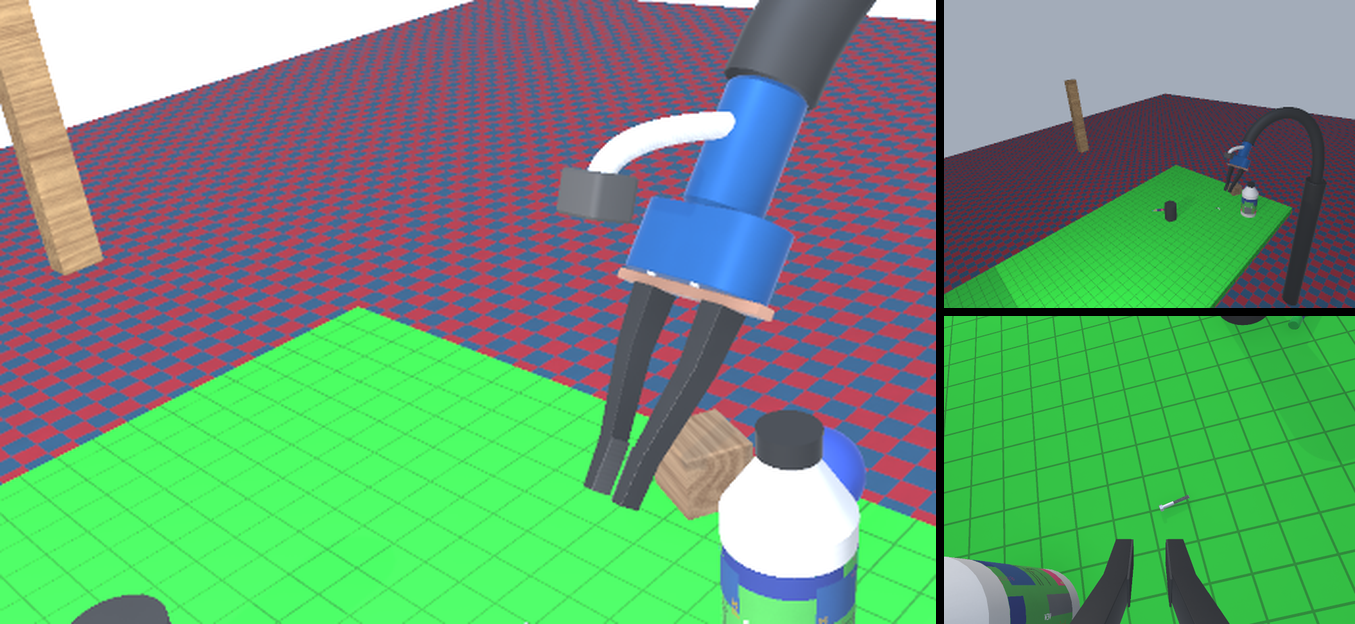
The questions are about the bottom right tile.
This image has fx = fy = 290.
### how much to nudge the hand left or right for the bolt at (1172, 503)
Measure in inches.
0.7 inches to the right

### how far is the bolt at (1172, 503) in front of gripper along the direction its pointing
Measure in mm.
Roughly 82 millimeters

